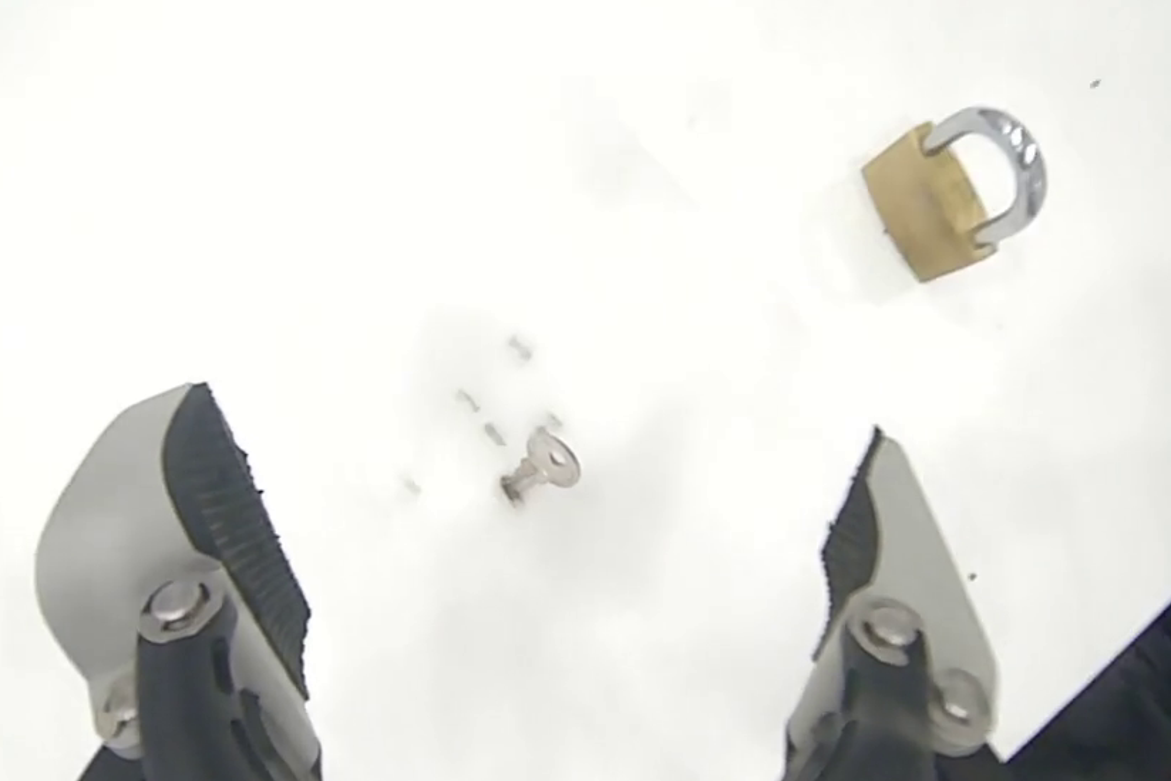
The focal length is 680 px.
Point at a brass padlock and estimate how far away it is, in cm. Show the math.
Position in the image: (924, 195)
Edges: (927, 124), (994, 247)
Apparent size = sqrt((994 - 927)**2 + (247 - 124)**2) = 140 px
Real size ~ 4.2 cm
Depth = focal length * real size / apparent size = 680 * 4.2 / 140 = 20.4 cm
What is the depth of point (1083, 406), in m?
0.237
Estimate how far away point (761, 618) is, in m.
0.228
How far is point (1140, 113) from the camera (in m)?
0.239
